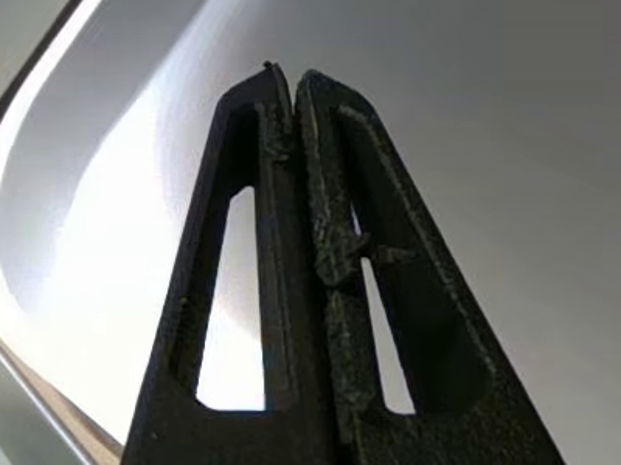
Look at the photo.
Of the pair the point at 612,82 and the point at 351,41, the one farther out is the point at 351,41.
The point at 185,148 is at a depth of 45.6 cm.
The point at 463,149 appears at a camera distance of 40.4 cm.
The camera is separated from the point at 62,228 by 44.8 cm.
